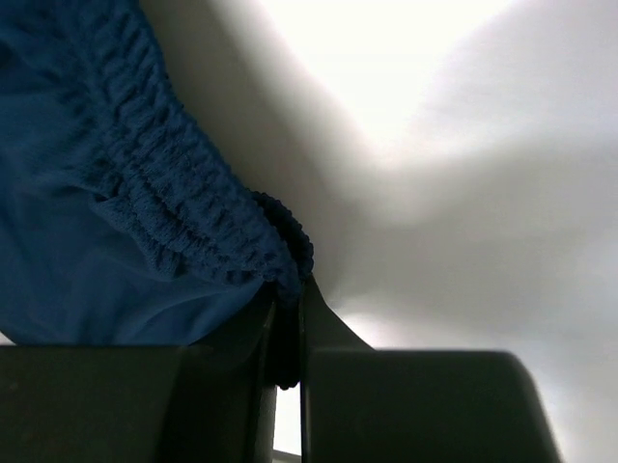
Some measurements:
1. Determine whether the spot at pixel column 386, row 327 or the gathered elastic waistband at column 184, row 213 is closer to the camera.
gathered elastic waistband at column 184, row 213
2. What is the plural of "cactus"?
Cacti or cactuses
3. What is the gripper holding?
The edge of some blue fabric
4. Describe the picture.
A gripper with dark fingers pinches the gathered edge of a dark blue cloth item above a pale, softly shadowed surface.
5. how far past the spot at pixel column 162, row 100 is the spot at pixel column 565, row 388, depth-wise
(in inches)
0.9
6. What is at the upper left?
It is a piece of dark blue fabric with a gathered, ribbed edge.
